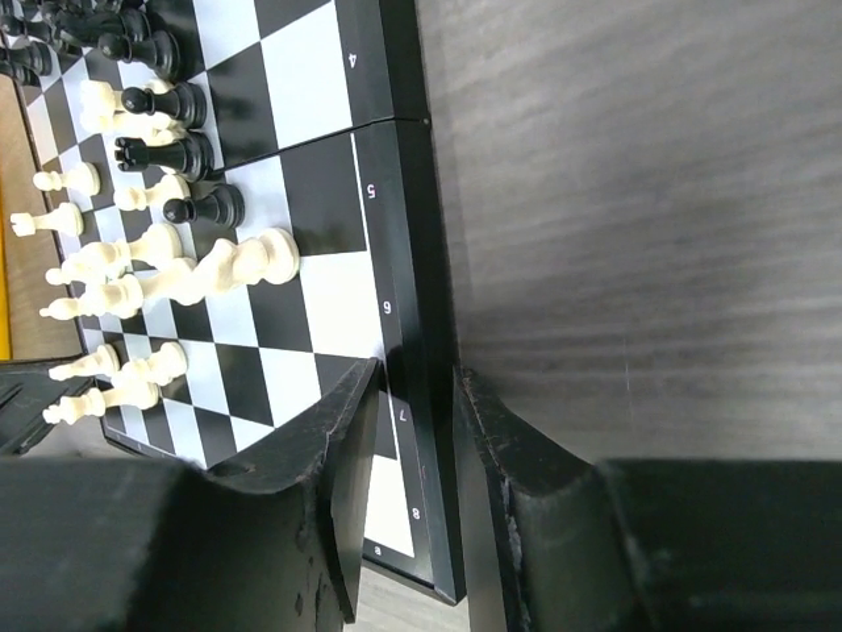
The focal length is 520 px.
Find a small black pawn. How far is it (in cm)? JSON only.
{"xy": [159, 53], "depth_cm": 17.0}
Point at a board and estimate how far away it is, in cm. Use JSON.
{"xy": [317, 128], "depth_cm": 14.6}
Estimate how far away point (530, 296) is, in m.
0.132
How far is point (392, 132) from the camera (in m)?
0.131
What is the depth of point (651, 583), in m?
0.030
